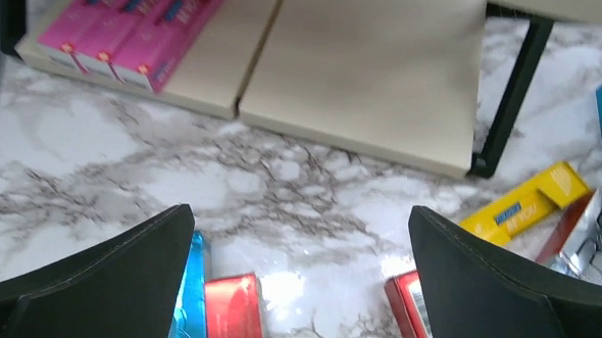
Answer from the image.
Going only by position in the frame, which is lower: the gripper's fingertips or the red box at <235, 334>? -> the red box at <235, 334>
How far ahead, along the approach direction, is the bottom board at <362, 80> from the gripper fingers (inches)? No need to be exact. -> approx. 10 in
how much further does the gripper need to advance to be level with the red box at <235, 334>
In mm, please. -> approx. 11 mm
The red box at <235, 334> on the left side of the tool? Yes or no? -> yes
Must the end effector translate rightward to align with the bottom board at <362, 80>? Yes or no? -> yes
